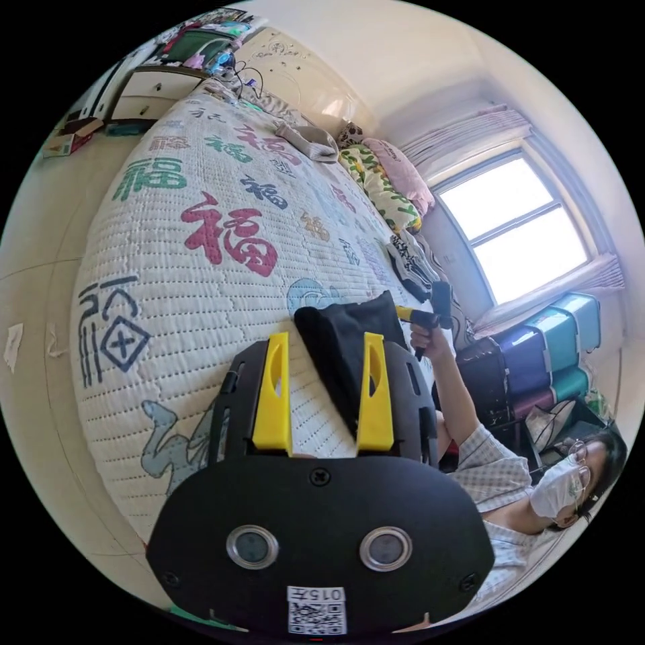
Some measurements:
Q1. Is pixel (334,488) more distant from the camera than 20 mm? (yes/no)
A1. Yes

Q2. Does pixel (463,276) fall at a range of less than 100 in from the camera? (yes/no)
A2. Yes

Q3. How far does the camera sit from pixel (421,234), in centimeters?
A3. 156.6

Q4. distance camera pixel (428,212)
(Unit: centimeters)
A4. 148.9

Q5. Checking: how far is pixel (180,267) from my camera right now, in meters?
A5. 0.123

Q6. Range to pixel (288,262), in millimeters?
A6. 233

